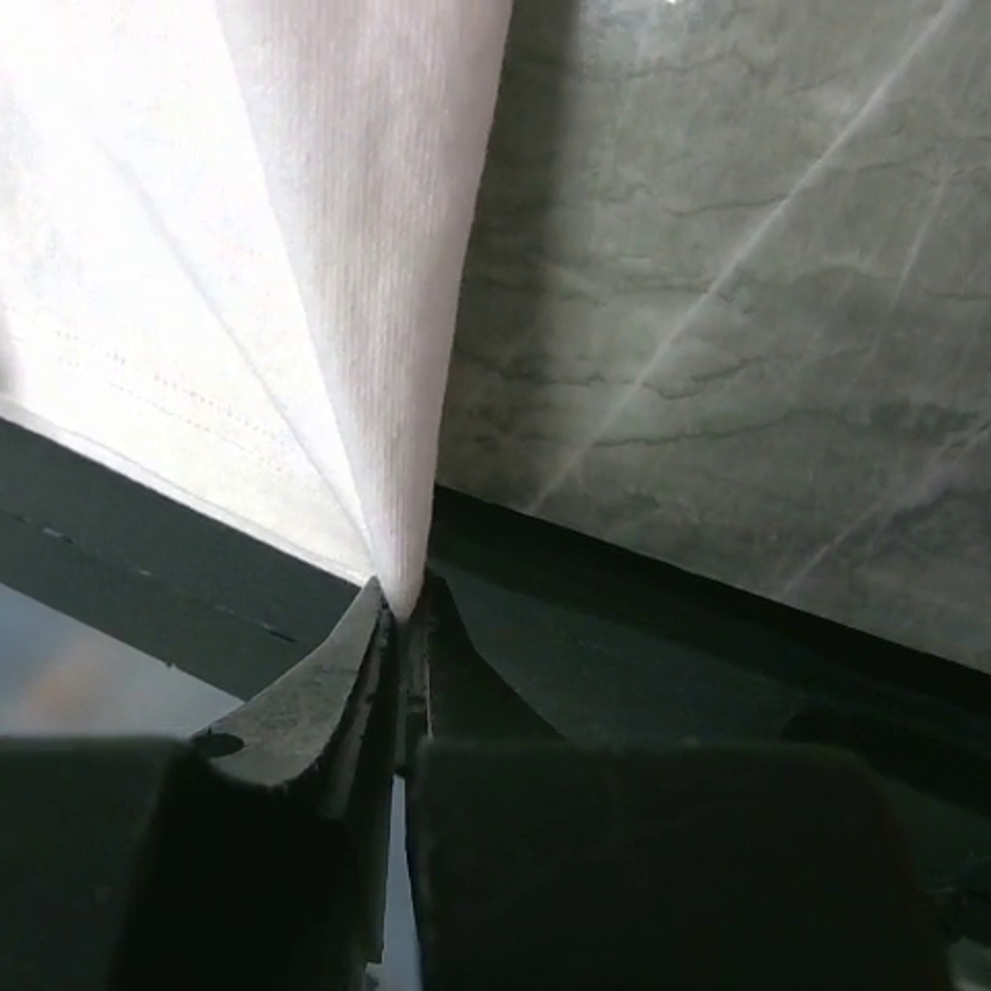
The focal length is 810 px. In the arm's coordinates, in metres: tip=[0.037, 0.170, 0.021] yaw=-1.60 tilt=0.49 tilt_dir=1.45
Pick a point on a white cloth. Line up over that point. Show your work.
White cloth: at (162, 228)
Spot straight below the gripper: (436, 551)
Error right in the image ≈ -0.047 m
Error up in the image ≈ 0.058 m
Image right, in the arm's axes = (cos(yaw), sin(yaw)) = (cos(-1.60), sin(-1.60)) = (-0.029, -1.000)
Image up, in the arm's axes = (-sin(yaw), cos(yaw)) = (1.000, -0.029)
Move = error right × image right + error up × image up = -0.047 × (-0.029, -1.000) + 0.058 × (1.000, -0.029) = (0.059, 0.045) m
New position = tip + move = (0.037, 0.170) + (0.059, 0.045) = (0.096, 0.215) m
Length of the move = √(0.059² + 0.045²) = 0.074 m
Lined up before moving (within 0.02 m)? 0.074 ≥ 0.02, so no
